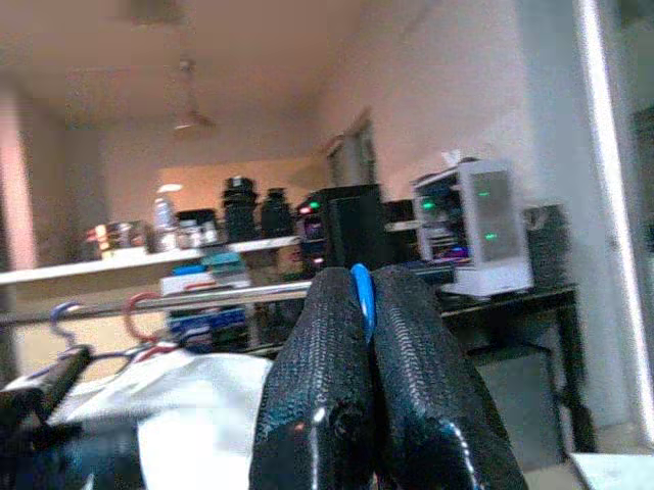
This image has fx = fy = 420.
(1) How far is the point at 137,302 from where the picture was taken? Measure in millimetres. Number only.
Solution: 611
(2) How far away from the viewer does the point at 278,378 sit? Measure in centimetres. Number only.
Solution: 6.3
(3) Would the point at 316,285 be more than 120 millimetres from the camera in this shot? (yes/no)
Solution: No.
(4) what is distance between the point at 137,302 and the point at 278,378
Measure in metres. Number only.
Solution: 0.619
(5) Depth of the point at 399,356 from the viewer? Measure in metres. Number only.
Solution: 0.064
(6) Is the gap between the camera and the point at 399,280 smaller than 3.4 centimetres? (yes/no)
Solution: No.
